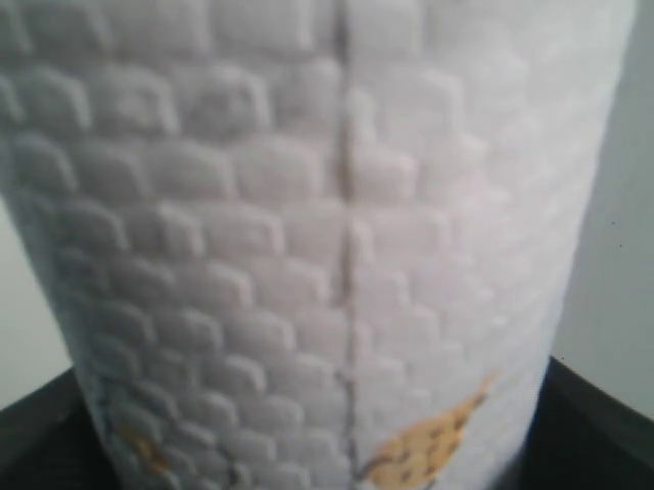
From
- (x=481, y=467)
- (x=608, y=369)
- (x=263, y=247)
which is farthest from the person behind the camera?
(x=608, y=369)

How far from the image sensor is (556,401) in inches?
2.99

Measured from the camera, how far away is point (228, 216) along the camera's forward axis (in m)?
0.050

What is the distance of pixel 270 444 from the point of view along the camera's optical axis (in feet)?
0.204

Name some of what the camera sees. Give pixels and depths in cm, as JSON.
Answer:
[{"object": "paper towel roll", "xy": [328, 225], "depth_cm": 5.0}]

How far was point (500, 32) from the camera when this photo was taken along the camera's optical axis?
4.6cm

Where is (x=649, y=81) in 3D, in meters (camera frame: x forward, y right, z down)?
(0.525, 0.335, -0.148)

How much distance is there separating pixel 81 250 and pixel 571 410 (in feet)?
0.225

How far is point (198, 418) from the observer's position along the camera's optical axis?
0.061m

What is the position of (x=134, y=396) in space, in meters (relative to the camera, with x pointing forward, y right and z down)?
(0.061, -0.023, 0.021)

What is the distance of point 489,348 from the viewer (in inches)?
2.47

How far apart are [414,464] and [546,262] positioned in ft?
0.098

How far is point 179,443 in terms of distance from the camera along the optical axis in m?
0.063

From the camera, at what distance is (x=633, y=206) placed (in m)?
0.516

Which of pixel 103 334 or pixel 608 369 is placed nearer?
pixel 103 334

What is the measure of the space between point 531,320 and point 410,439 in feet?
0.071

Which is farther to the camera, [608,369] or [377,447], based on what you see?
[608,369]

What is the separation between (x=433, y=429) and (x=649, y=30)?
61.2 cm
